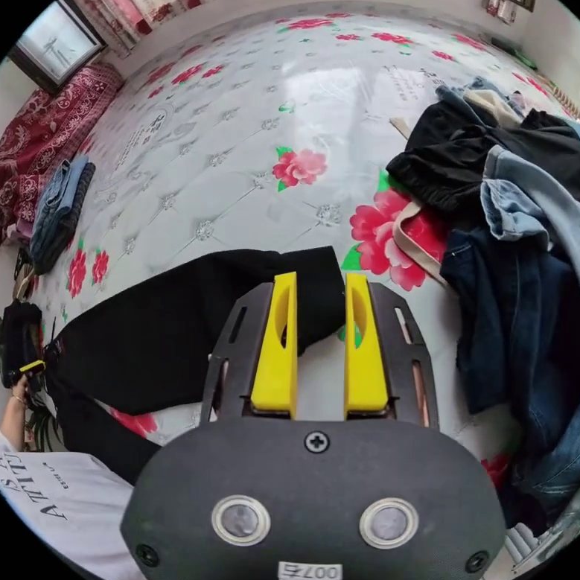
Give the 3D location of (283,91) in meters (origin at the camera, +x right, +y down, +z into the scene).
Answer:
(-0.027, -0.488, 0.374)

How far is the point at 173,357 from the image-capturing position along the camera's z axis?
31.2 cm

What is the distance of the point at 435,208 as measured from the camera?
0.24 metres

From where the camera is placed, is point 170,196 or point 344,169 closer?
point 344,169

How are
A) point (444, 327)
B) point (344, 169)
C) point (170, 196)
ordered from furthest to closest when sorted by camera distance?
point (170, 196) > point (344, 169) > point (444, 327)

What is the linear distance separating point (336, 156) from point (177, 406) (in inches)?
20.24

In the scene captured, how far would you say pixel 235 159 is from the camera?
35.8 centimetres

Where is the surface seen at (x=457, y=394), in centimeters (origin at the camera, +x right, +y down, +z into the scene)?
(23.7, 15.6, 21.9)

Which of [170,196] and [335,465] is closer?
[335,465]

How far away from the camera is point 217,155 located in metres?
0.37

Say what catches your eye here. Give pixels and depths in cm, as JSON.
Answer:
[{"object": "pants", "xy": [174, 333], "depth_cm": 31.7}]

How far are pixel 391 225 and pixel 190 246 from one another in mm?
336

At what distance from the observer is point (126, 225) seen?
0.41 m

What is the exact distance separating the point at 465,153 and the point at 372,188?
0.17m

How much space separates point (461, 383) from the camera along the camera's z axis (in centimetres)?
22.1

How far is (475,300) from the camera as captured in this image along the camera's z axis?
0.18 metres

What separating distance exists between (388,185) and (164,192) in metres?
0.46

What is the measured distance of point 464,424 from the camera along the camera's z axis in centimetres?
20.7
